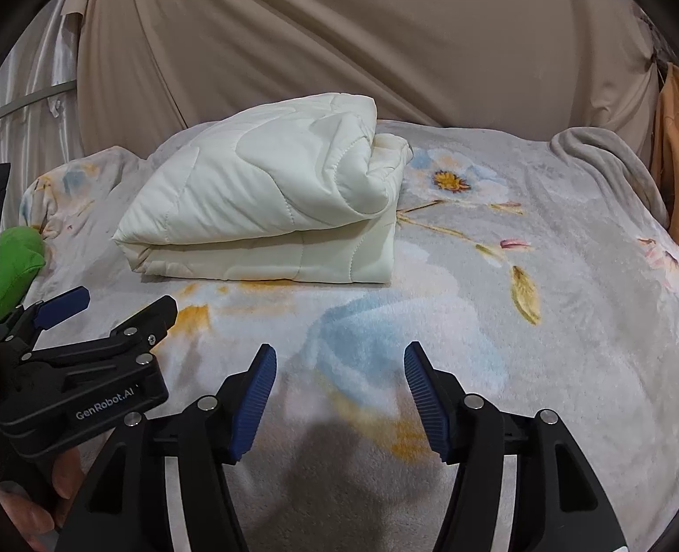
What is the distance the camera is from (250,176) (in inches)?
6.22

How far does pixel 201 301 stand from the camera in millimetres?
200

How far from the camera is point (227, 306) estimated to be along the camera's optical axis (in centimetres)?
19.5

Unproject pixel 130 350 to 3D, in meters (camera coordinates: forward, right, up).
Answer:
(0.084, -0.087, -0.030)

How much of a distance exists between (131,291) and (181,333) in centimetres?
10.9

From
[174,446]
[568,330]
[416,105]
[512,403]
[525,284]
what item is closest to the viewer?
[174,446]

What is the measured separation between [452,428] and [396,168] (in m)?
0.171

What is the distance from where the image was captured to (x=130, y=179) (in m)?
0.483

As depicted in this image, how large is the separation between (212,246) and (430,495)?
0.220 meters

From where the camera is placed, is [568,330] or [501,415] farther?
[568,330]

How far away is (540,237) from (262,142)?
0.976ft

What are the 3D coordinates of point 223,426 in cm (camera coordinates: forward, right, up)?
(6.8, -3.6, -4.6)

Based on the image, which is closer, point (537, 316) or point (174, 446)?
point (174, 446)

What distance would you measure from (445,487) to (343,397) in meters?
0.075

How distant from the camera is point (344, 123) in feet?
0.518

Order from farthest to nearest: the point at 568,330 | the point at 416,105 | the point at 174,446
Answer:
the point at 416,105 > the point at 568,330 > the point at 174,446

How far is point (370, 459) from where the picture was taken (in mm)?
111

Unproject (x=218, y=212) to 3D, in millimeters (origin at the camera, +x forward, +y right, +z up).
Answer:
(167, -81, 43)

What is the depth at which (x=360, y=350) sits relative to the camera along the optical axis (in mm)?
161

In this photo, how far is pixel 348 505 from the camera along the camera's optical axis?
9.3 cm

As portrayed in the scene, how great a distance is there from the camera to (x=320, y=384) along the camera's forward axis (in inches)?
5.70

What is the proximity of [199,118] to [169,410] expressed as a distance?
691mm

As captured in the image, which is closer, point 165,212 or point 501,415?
point 501,415
